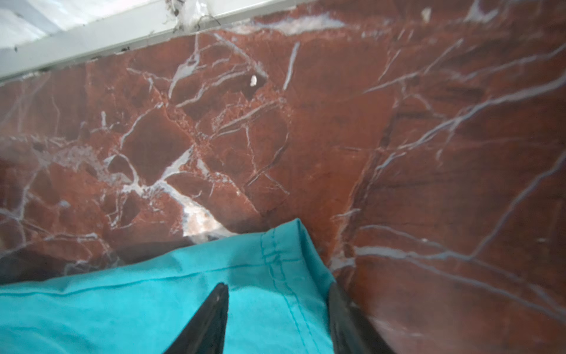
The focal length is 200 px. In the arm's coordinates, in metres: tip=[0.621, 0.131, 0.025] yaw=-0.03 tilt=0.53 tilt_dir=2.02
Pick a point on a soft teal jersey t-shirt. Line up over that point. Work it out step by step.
Soft teal jersey t-shirt: at (124, 309)
Spot straight below the gripper: (276, 286)
Error right in the image: about -0.098 m
Error up in the image: about -0.026 m
Image right, in the arm's axes = (cos(yaw), sin(yaw)) = (cos(-0.03), sin(-0.03)) = (1.000, -0.030)
Image up, in the arm's axes = (-sin(yaw), cos(yaw)) = (0.030, 1.000)
Move = error right * image right + error up * image up = -0.098 * (1.000, -0.030) + (-0.026) * (0.030, 1.000) = (-0.099, -0.023) m
Target = tip + move = (0.621, 0.131) + (-0.099, -0.023) = (0.522, 0.108) m
Distance to move = sqrt((-0.099)^2 + (-0.023)^2) = 0.102 m
Already lined up (within 0.02 m)? 0.102 >= 0.02, so no
